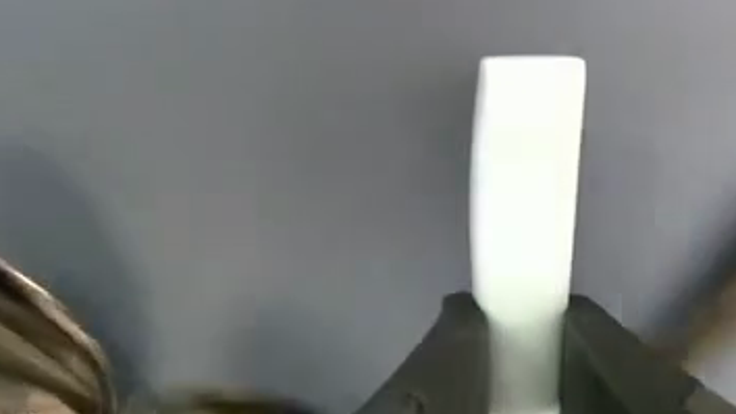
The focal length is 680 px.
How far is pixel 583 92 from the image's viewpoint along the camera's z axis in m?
0.10

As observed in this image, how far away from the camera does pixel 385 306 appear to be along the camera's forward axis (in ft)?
0.41

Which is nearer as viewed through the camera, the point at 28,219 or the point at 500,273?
the point at 500,273

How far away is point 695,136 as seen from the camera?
0.10 m

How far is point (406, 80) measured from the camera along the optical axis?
0.11m

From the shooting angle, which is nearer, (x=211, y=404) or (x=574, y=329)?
(x=574, y=329)

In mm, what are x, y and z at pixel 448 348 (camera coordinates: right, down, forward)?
(10, 18, 83)

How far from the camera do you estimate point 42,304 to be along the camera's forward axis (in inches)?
4.64

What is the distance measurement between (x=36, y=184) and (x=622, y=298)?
4.22 inches

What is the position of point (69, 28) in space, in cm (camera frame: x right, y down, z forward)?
(-4.9, -3.0, 11.9)

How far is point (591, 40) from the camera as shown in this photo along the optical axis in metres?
0.10

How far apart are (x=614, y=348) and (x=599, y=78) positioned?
0.147 feet

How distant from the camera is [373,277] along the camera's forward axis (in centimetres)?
12.3

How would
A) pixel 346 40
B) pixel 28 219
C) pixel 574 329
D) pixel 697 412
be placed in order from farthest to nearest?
1. pixel 28 219
2. pixel 346 40
3. pixel 574 329
4. pixel 697 412

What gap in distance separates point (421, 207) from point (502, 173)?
0.02 m

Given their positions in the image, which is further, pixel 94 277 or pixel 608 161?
pixel 94 277

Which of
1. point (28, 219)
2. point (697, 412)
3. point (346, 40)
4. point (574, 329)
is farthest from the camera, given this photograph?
point (28, 219)

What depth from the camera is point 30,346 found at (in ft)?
0.38

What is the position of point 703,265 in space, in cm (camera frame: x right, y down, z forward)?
(5.8, 1.0, 11.0)

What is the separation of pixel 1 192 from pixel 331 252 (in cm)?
6.1

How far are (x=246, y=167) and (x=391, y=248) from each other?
0.095 feet

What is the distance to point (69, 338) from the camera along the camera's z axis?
12.1 centimetres
